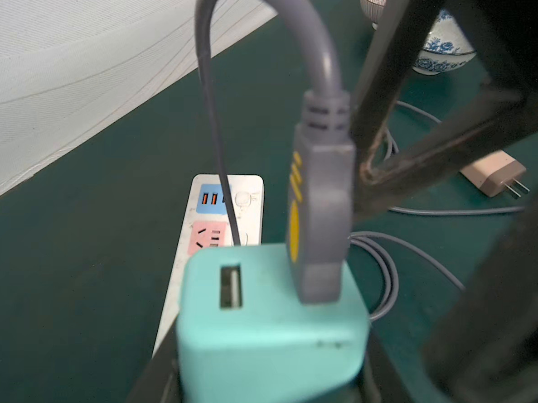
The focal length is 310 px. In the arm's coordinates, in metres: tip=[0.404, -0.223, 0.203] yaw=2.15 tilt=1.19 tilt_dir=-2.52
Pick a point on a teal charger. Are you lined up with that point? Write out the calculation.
Teal charger: pixel (268, 341)
Going straight down, the gripper lands at: (251, 329)
Error right in the image: about 0.007 m
Error up in the image: about -0.012 m
Image right, in the arm's axes = (cos(yaw), sin(yaw)) = (cos(2.15), sin(2.15)) = (-0.547, 0.837)
Image up, in the arm's axes = (-sin(yaw), cos(yaw)) = (-0.837, -0.547)
Move = error right * image right + error up * image up = 0.007 * (-0.547, 0.837) + (-0.012) * (-0.837, -0.547) = (0.006, 0.012) m
New position = tip + move = (0.404, -0.223) + (0.006, 0.012) = (0.410, -0.211) m
Length of the move = sqrt(0.006^2 + 0.012^2) = 0.013 m
Lined up (within 0.02 m)? 0.013 < 0.02, so yes
